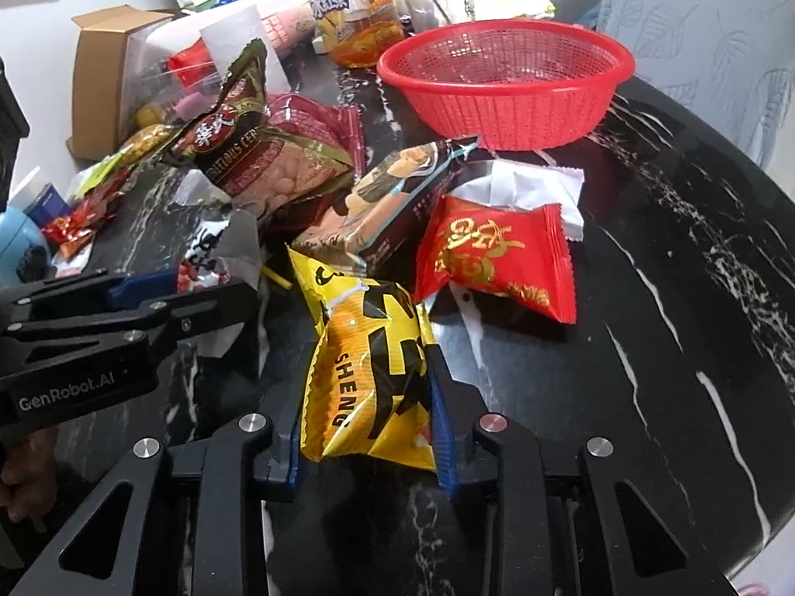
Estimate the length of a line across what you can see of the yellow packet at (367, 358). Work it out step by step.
Real span ≈ 3.1 cm
Edge pixels: (312, 362), (424, 355)
Span in the image = sqrt((424 - 312)^2 + (362 - 355)^2) = 112 px
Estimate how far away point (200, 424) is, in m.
0.140
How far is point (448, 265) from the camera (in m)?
0.136
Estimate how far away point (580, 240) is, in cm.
14.0
